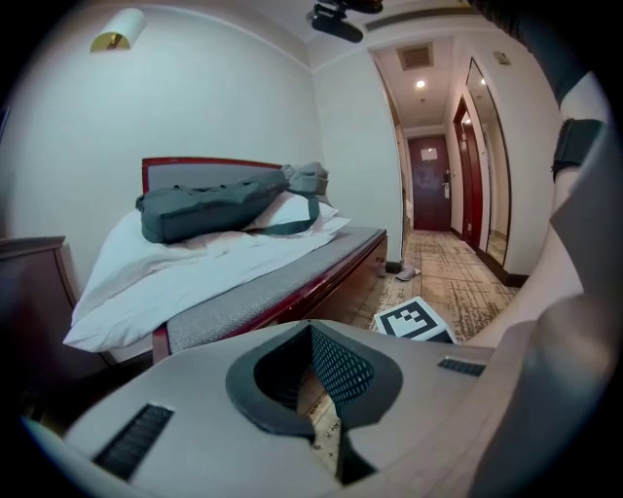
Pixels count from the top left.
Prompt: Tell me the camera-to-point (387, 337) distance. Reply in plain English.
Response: It's about 7.6 centimetres away.

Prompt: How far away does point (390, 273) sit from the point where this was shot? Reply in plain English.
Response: Depth: 115.5 centimetres.

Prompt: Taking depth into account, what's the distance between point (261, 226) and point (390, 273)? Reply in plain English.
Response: Best guess: 115.4 centimetres.

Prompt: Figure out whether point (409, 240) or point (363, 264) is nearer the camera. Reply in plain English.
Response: Point (363, 264), by the look of it.

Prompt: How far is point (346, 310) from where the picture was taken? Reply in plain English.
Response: I'd estimate 37.6 centimetres.

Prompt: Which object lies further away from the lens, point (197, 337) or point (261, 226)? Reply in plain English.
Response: That's point (261, 226).

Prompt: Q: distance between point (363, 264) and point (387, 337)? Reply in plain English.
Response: It comes to 40.1 centimetres.

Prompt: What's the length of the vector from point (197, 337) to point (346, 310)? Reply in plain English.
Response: Just about 34.4 centimetres.

